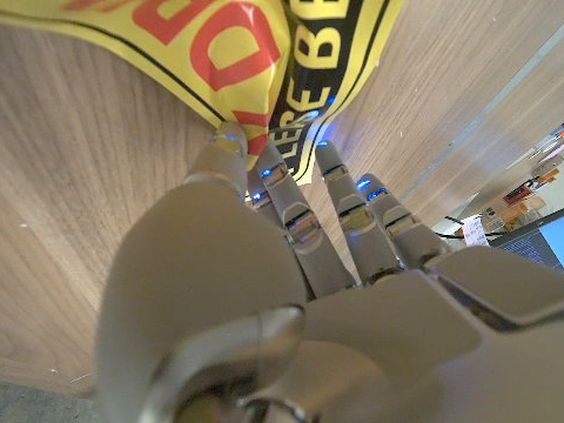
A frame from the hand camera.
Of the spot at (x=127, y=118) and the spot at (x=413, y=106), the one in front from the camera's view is the spot at (x=127, y=118).
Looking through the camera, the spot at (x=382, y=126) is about 0.193 metres away.
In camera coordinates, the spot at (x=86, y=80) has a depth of 0.107 metres.
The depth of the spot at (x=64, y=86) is 0.106 metres.
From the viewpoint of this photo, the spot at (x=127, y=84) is 0.114 metres away.
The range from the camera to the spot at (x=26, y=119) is 0.110 metres.
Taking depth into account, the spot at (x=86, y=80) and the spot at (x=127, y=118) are 0.020 metres apart.
